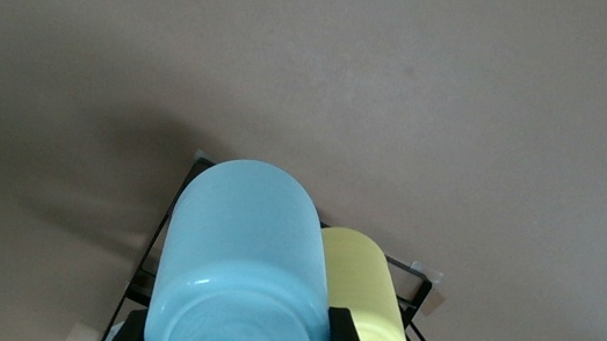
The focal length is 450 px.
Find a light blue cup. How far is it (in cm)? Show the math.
Location: (238, 333)
Endpoints: (153, 294), (326, 294)
Span in the image = 326 − 153 = 173 px
Physical span ≈ 5.4 cm
Distance from the camera = focal length × physical span / span in the image = 450 × 5.4 / 173 = 14.0 cm
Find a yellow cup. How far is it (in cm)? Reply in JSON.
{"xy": [360, 281], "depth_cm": 25.2}
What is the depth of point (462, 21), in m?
0.356
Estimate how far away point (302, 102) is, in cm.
36.0
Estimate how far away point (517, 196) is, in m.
0.389
